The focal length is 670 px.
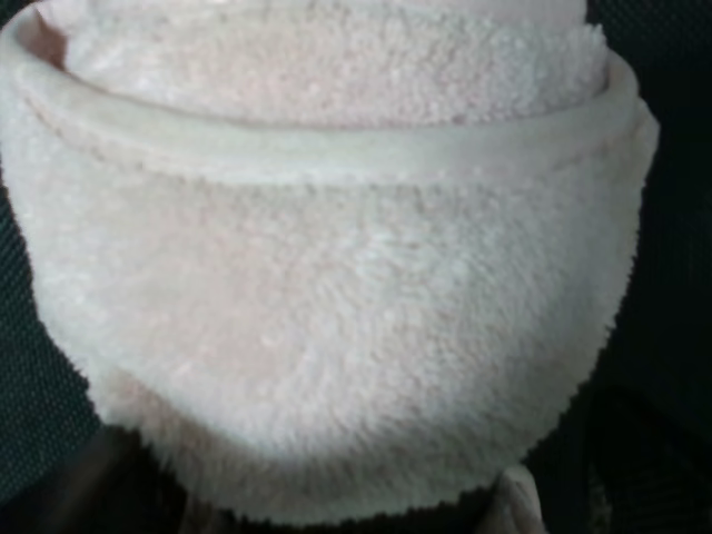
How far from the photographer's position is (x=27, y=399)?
157 millimetres

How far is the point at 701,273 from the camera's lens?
0.15 m

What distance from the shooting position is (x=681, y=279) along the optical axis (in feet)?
0.49

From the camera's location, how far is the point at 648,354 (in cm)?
15.4

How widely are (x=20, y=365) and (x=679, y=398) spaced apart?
0.15 meters

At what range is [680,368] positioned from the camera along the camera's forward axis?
0.15 meters

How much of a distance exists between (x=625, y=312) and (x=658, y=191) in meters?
0.03

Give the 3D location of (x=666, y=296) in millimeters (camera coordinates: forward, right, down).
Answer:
(150, 69, 8)

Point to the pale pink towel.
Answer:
(335, 279)

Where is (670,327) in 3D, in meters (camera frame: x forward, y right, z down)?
(0.152, 0.070, 0.015)

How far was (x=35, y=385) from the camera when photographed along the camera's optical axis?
15.6 cm

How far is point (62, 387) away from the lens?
15.6cm

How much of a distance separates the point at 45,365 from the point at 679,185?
144mm

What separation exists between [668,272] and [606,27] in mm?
54

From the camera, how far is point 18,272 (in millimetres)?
148
